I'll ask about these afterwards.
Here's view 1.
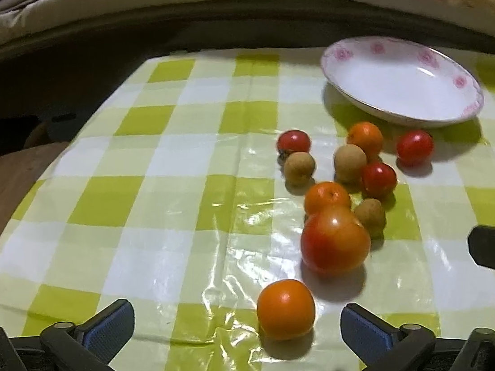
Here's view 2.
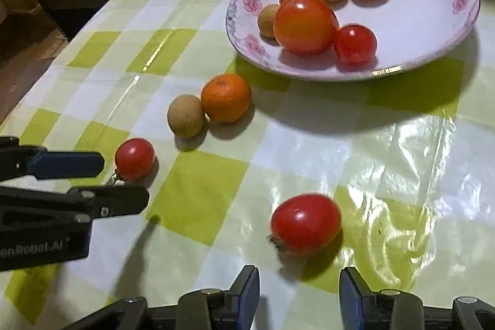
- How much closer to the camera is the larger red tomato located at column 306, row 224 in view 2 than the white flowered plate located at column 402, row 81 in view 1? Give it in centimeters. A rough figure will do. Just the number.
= 18
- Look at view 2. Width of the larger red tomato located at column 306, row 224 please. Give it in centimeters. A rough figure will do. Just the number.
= 3
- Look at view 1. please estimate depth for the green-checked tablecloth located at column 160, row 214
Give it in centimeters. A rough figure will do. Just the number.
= 26
